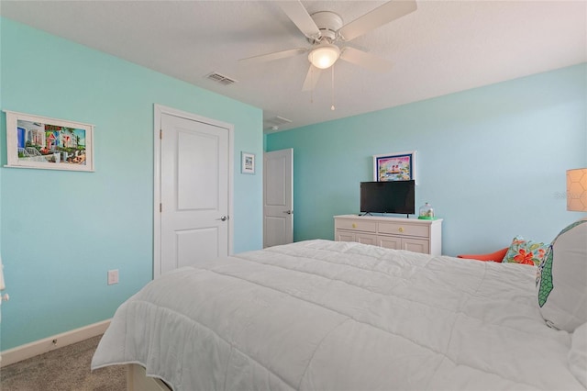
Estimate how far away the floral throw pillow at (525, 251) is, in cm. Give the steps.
Edges: (507, 248), (543, 258)
Actual size: about 29.4 cm
Size in pixels = sqrt((543 - 507)^2 + (258 - 248)^2) = 37 px
Focal length: about 270 px
Distance = focal length * actual size / size in pixels = 270 * 29.4 / 37 = 214.5 cm
